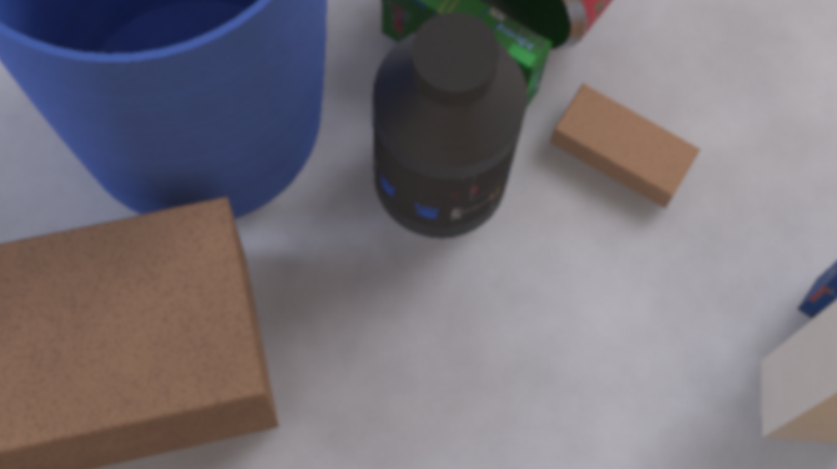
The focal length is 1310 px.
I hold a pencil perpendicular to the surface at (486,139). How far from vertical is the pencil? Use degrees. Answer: 57 degrees.
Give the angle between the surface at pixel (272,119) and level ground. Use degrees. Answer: 87 degrees.
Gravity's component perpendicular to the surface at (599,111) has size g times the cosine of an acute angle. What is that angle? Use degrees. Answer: 0 degrees.
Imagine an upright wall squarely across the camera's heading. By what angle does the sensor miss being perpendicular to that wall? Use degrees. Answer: 18 degrees.
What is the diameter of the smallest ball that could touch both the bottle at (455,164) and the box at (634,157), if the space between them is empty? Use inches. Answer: 0.8 inches.
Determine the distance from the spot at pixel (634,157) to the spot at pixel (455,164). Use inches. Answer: 4.3 inches.
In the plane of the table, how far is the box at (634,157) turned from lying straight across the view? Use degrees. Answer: 32 degrees.
